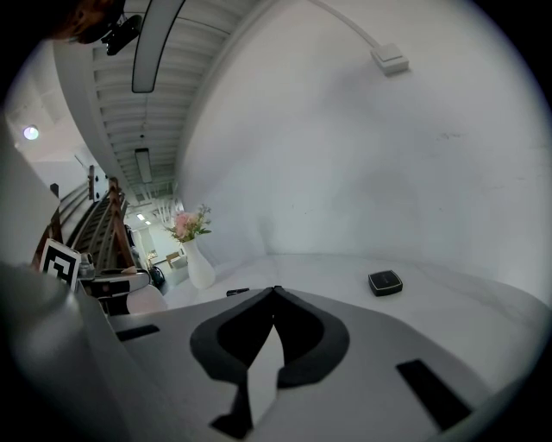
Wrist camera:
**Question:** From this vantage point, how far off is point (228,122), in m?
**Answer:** 0.675 m

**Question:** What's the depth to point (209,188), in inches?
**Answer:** 43.0 in

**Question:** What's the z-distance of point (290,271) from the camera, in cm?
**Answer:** 44.1 cm

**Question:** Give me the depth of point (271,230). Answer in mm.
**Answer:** 667 mm

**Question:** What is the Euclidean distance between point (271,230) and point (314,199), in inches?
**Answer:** 11.4 in

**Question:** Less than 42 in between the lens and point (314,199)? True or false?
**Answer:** true

